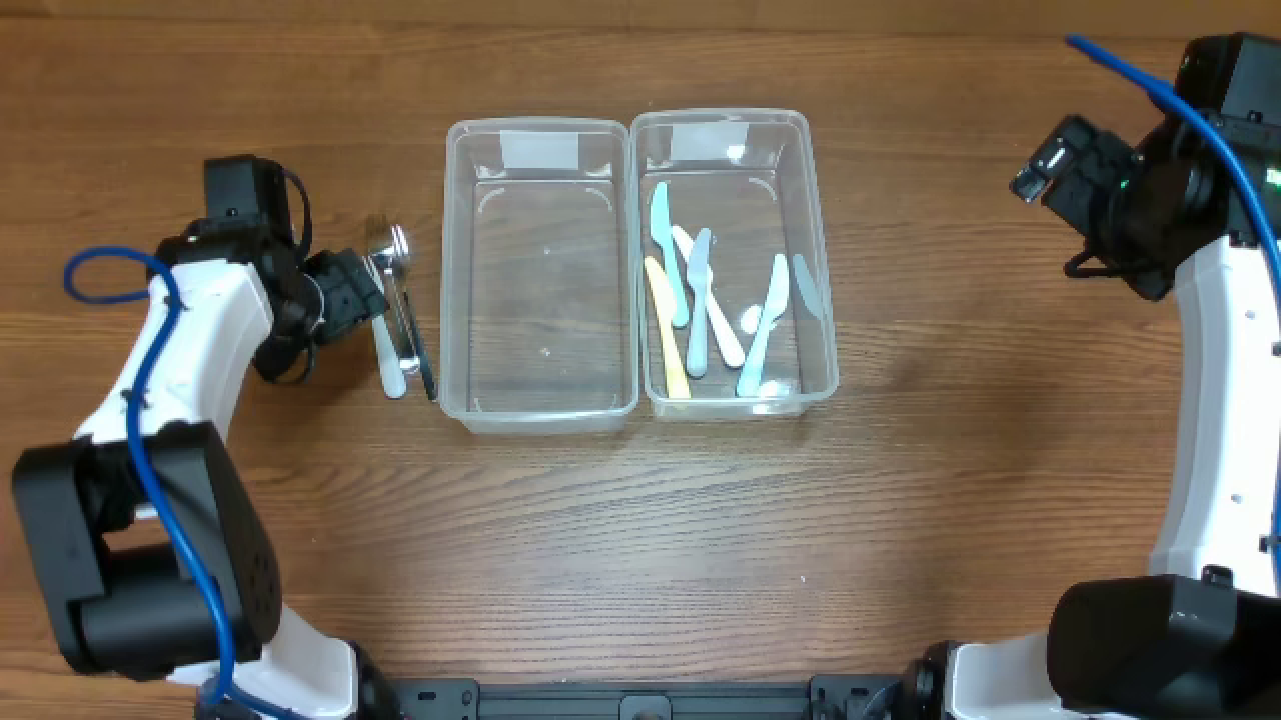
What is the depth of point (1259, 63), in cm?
51.4
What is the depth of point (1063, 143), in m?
0.664
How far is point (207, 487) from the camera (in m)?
0.435
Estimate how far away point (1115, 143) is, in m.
0.642
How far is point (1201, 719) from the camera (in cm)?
46.0
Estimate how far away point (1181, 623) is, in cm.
40.6
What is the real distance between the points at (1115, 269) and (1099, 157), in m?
0.084
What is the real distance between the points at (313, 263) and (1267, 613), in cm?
71.5
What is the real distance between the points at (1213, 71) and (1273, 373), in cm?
20.4
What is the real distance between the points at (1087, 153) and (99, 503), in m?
0.656
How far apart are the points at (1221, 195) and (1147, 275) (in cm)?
19.6
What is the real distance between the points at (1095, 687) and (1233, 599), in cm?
8.4
